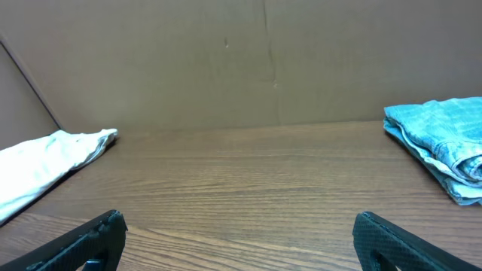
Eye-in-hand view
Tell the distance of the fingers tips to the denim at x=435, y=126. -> approx 41.8 cm
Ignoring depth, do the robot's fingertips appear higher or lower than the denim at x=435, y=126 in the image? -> lower
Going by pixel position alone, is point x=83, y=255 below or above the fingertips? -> below
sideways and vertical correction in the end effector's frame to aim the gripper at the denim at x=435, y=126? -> 30.4 cm right, 7.4 cm down
